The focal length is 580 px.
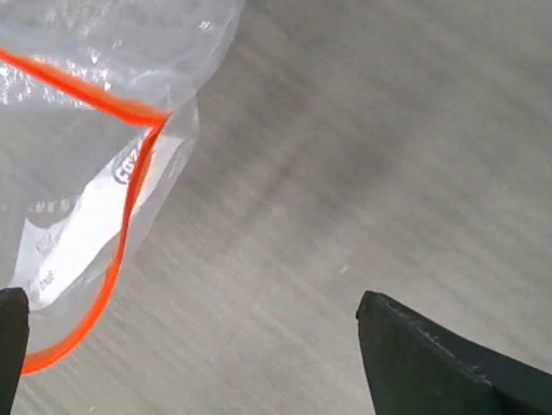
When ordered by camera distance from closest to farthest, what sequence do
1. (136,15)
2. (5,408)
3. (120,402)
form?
(5,408), (136,15), (120,402)

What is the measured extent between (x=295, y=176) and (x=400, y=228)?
65 mm

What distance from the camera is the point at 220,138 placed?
350 millimetres

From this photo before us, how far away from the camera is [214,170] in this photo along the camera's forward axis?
35.3 centimetres

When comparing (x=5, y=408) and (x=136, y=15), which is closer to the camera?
(x=5, y=408)

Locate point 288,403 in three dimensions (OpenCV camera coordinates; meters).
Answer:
(0.007, 0.122, 0.357)

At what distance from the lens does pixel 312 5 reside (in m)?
0.331

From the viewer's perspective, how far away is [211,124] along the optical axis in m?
0.351

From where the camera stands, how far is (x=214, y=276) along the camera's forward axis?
0.359 metres

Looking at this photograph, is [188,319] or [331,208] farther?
[188,319]

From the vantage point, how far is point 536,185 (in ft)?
1.033

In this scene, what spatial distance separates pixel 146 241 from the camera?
0.367 metres

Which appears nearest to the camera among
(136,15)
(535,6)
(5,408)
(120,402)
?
(5,408)

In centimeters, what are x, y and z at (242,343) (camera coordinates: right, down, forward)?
(-2.1, 8.5, 35.9)

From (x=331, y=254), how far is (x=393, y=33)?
126 millimetres

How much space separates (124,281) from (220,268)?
0.226ft

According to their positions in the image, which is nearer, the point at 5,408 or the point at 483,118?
the point at 5,408

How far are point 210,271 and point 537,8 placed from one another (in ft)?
0.738

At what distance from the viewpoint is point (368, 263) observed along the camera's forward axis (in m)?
0.338

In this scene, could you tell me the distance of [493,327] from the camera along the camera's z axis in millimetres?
326

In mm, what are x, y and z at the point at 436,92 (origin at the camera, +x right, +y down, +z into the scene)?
(83, -60, 321)

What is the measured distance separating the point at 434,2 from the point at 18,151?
0.276m

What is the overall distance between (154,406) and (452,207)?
228 millimetres
